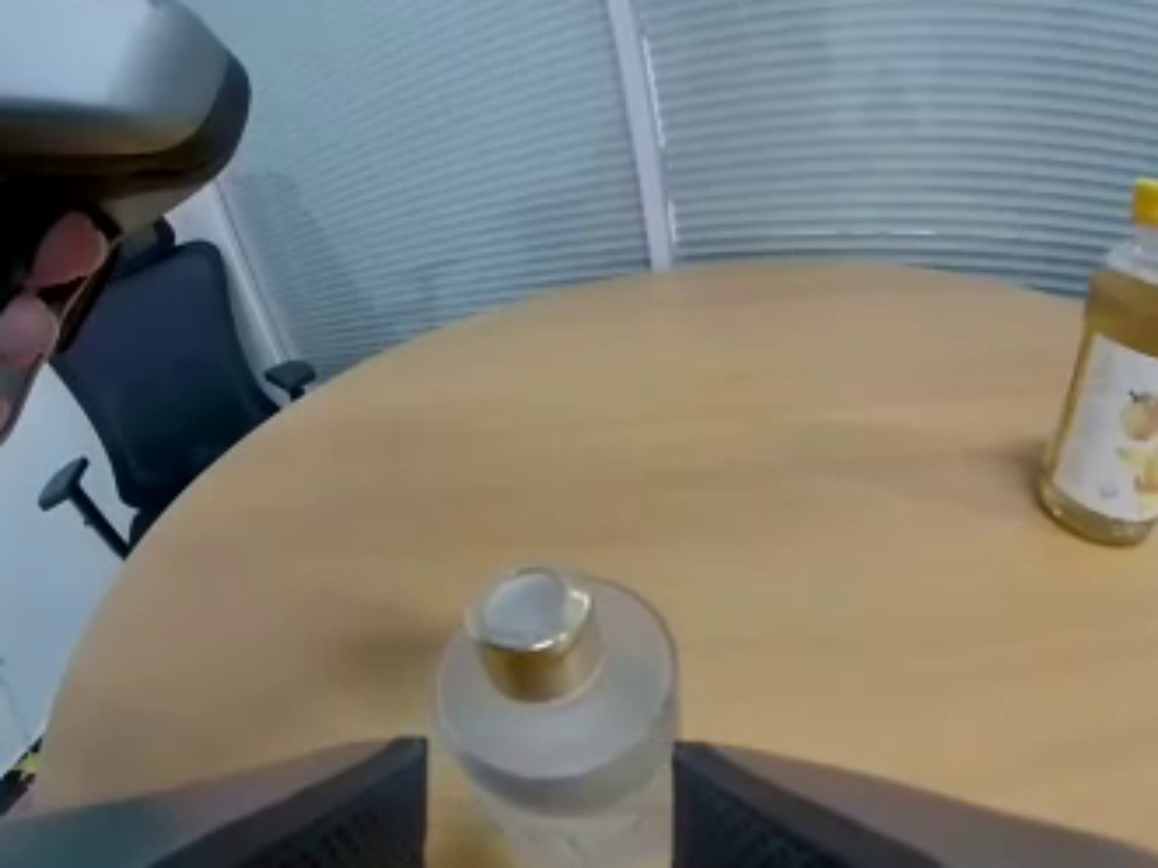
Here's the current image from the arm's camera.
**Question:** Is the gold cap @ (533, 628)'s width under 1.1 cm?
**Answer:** No.

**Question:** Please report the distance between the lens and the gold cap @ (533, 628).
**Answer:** The camera is 11.1 cm from the gold cap @ (533, 628).

